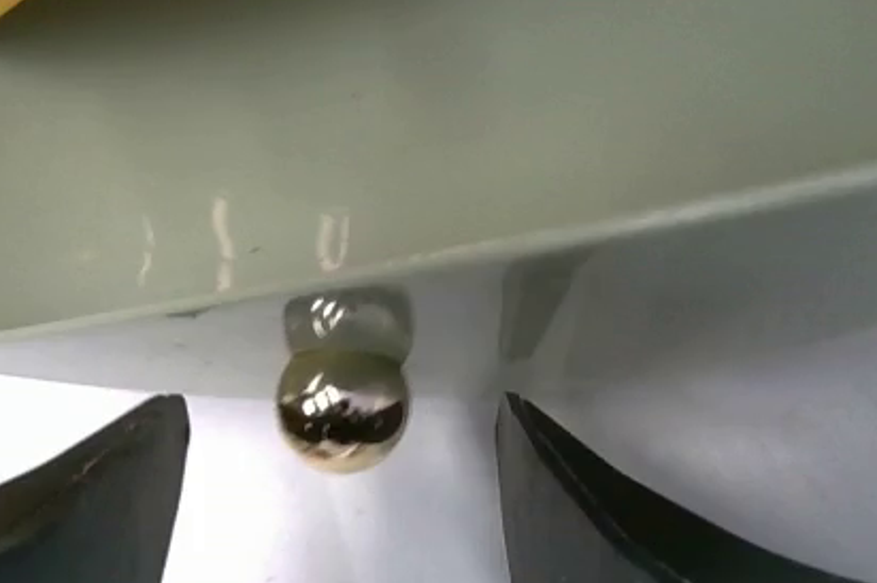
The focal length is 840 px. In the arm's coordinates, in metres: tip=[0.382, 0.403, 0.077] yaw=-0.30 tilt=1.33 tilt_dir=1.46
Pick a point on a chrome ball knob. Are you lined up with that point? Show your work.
Chrome ball knob: at (339, 398)
Where the gripper would land, going straight down: (340, 418)
Offset right in the image ≈ 0.011 m
Offset up in the image ≈ -0.002 m
Image right, in the arm's axes = (cos(yaw), sin(yaw)) = (cos(-0.30), sin(-0.30)) = (0.955, -0.296)
Image up, in the arm's axes = (-sin(yaw), cos(yaw)) = (0.296, 0.955)
Move = offset right × image right + offset up × image up = 0.011 × (0.955, -0.296) + (-0.002) × (0.296, 0.955) = (0.010, -0.005) m
New position = tip + move = (0.382, 0.403) + (0.010, -0.005) = (0.392, 0.398) m
Distance to move = √(0.010² + (-0.005)²) = 0.011 m
Lined up (within 0.02 m)? 0.011 < 0.02, so yes
